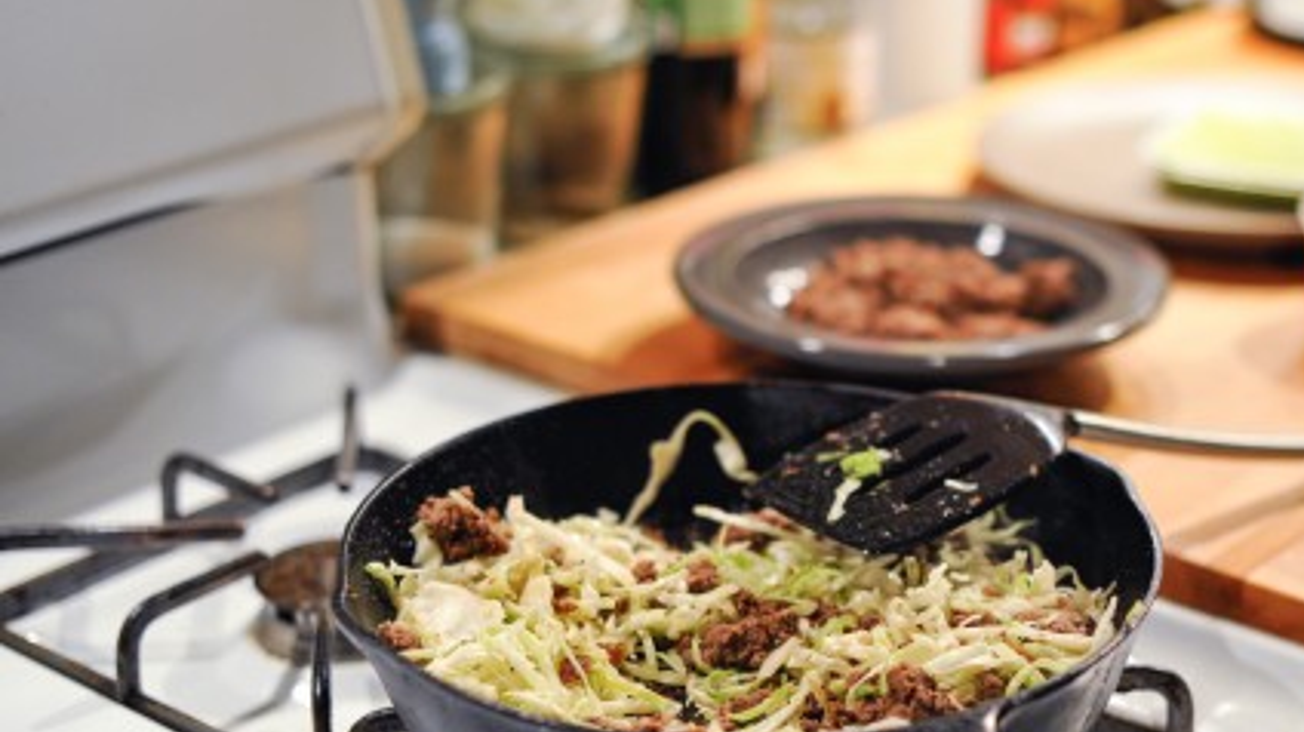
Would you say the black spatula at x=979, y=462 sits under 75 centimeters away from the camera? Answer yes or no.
no
